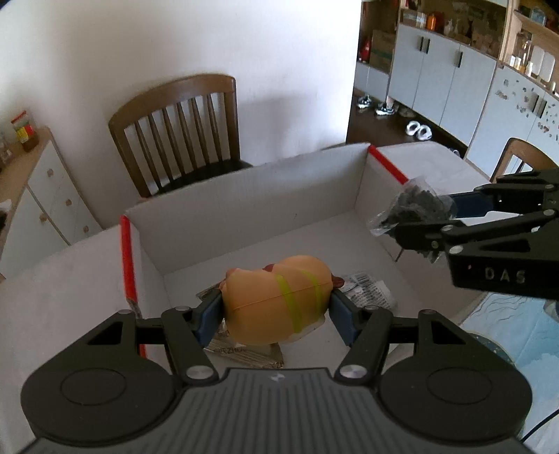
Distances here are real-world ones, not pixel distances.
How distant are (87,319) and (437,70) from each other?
250.6cm

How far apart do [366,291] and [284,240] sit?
0.391 feet

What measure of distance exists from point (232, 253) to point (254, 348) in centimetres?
12.5

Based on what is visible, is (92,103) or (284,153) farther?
(284,153)

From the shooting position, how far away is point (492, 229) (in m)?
0.093

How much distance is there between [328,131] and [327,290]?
125.8 cm

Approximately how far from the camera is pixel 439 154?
0.476 metres

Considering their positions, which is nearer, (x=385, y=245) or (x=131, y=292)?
(x=131, y=292)

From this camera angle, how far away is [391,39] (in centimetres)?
178.5

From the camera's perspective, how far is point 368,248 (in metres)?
0.318

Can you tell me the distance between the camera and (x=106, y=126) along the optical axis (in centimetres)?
72.8

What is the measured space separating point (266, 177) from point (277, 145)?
0.973 meters

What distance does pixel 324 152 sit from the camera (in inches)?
10.41

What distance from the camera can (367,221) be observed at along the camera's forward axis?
0.338 m

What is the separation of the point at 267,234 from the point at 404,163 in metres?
0.314

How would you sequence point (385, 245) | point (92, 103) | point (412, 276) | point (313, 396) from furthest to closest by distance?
point (92, 103)
point (385, 245)
point (412, 276)
point (313, 396)

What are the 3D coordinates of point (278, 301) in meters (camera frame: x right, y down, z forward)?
(0.001, 0.032, 0.122)

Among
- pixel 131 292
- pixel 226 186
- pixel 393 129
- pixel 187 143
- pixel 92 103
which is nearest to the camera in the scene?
pixel 131 292

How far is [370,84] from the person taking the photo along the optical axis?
2.335 metres

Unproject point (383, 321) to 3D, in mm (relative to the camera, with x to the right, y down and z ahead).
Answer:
(39, 32, 86)

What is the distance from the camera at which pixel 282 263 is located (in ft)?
0.465

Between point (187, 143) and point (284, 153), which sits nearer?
point (187, 143)

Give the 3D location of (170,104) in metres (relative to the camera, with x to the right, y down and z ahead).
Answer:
(-0.354, -0.427, 0.742)
